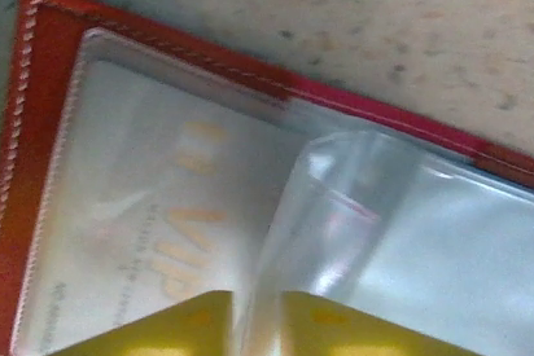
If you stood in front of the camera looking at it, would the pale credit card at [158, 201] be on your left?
no

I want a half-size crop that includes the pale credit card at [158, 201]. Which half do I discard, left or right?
right

